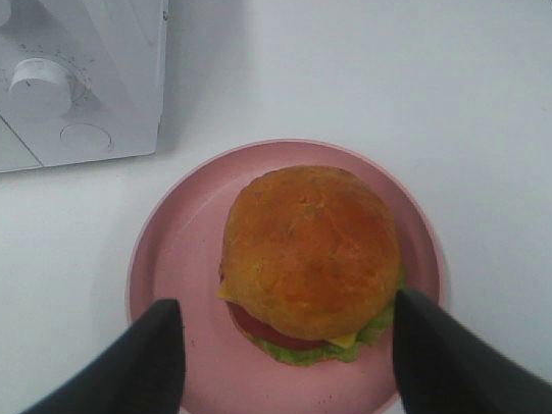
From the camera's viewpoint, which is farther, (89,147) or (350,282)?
(89,147)

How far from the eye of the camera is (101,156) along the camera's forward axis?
41.1 centimetres

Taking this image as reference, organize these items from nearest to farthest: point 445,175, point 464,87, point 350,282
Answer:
point 350,282
point 445,175
point 464,87

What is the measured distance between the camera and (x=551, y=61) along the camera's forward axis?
0.452m

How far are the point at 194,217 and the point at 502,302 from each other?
224 millimetres

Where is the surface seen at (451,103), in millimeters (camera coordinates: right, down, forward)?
(150, -89, 436)

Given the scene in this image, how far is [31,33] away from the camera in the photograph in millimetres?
304

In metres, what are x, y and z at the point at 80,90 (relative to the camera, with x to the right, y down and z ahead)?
(-0.132, -0.079, 0.347)

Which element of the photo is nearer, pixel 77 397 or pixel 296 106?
pixel 77 397

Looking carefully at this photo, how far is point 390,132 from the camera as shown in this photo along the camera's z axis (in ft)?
1.397

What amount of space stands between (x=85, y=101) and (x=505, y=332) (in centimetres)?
32.1

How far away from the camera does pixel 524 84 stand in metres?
0.441

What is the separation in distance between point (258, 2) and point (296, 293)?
369 millimetres

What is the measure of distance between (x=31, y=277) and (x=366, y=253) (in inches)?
10.13

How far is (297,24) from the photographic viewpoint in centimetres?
50.4

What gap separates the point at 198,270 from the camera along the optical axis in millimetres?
365

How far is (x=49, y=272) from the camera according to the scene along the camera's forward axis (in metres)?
0.384

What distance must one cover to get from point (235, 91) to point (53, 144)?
162 millimetres

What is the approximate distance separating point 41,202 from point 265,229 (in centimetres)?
23.6

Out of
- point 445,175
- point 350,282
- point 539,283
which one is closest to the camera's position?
point 350,282

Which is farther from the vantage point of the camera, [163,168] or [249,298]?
[163,168]

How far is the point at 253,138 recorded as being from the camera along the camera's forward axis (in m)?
0.435

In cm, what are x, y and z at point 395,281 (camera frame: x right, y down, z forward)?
(6.6, 4.1, 28.2)
